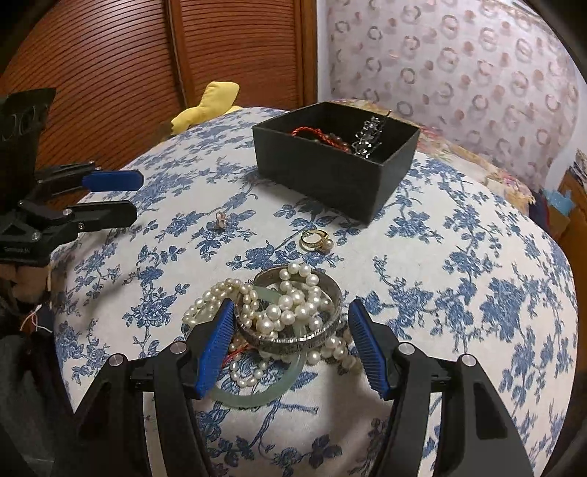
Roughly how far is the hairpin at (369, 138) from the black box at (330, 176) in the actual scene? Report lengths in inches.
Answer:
4.3 in.
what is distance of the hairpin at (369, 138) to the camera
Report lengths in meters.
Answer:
0.229 m.
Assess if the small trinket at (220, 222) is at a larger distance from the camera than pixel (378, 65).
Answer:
No.
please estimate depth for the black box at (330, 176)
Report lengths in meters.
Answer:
0.170 m.
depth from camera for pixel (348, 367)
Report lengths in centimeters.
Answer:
10.9 cm.
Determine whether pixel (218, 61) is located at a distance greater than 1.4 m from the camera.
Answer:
No.
